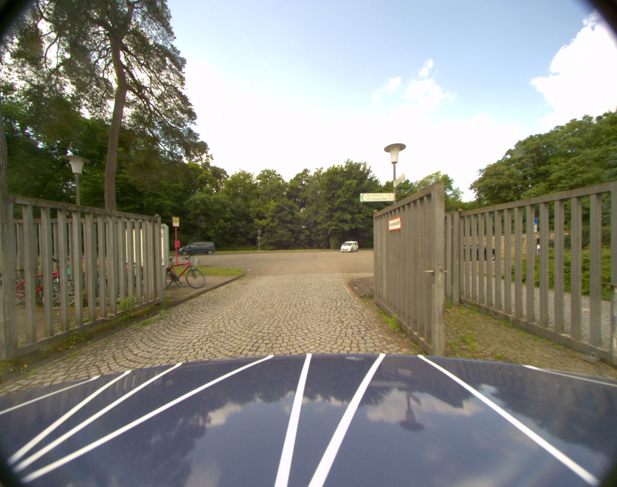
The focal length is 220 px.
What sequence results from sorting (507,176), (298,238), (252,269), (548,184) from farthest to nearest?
(298,238) → (507,176) → (548,184) → (252,269)

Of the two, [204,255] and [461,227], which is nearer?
[461,227]

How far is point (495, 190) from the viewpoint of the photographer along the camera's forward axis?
39.9m

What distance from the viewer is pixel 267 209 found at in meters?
45.7

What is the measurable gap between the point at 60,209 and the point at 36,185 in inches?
127

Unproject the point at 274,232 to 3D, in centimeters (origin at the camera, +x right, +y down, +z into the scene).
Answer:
(-737, -286, 4485)

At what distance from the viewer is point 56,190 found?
83.5 ft

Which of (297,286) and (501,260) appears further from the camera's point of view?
(297,286)

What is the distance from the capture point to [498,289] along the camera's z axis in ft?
13.2

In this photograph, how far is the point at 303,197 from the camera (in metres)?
63.0

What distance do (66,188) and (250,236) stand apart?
2708cm

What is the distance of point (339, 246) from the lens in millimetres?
54272

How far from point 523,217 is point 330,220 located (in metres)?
48.6

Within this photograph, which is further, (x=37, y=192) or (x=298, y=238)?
(x=298, y=238)

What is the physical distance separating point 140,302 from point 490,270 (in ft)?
24.1

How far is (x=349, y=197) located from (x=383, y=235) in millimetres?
38218

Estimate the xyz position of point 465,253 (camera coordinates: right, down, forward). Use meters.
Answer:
(3.54, 0.17, 4.92)

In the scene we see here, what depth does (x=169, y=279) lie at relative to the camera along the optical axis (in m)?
7.47

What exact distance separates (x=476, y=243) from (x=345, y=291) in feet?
13.1

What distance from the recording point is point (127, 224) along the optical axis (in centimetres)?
450

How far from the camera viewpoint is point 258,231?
46.2m

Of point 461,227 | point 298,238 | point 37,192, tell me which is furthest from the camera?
point 298,238

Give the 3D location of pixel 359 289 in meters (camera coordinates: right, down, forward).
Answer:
(1.59, 1.41, 6.97)
